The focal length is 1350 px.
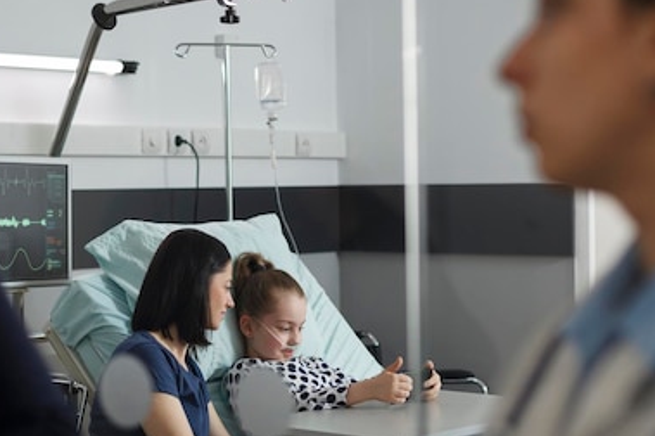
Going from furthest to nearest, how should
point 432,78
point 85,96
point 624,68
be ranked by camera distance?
point 85,96 → point 432,78 → point 624,68

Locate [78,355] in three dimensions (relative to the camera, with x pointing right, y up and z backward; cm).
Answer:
(-46, -26, -249)

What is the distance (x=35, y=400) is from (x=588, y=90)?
0.63m

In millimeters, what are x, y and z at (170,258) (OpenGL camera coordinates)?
(-297, -77, -2534)

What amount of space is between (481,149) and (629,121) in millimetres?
1052

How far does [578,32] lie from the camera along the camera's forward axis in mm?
1018

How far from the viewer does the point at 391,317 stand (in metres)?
2.34

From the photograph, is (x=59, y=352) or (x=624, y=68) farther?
(x=59, y=352)

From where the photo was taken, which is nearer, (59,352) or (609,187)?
(609,187)

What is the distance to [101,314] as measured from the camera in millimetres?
2518

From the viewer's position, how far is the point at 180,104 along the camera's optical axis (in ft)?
8.34

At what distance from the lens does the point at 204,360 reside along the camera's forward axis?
244cm

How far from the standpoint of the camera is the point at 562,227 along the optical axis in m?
1.88

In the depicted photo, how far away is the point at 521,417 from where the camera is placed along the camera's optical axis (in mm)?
1111

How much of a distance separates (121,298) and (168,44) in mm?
488

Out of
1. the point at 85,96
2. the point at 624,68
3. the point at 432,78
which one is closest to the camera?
the point at 624,68

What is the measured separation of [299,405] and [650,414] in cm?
148

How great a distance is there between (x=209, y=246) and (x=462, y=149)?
0.62 meters

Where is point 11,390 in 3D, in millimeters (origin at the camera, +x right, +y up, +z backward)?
(-309, -168, -1306)

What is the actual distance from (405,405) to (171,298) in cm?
49

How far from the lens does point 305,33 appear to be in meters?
2.44

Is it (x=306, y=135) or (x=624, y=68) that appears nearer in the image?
(x=624, y=68)

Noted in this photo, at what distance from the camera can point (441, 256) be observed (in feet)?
7.25
